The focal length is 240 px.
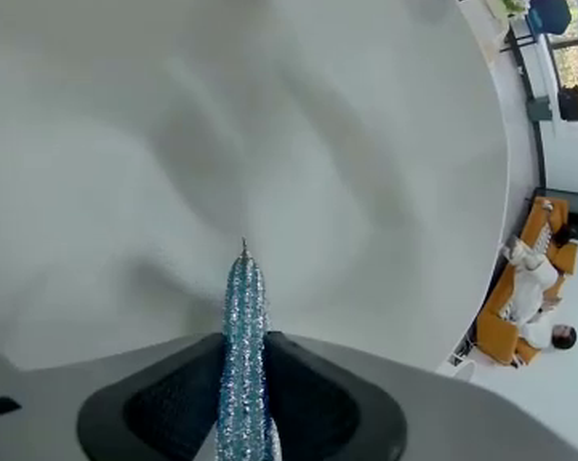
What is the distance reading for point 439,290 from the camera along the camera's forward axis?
0.572 feet

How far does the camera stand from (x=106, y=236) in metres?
0.14

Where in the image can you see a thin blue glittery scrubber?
(242, 330)

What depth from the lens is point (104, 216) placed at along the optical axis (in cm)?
13.6

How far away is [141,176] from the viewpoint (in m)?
0.14

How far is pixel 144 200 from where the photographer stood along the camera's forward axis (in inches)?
5.69

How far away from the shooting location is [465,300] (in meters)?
0.17

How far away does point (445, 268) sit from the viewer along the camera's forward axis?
178mm

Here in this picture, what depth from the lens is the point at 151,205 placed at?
14.6cm
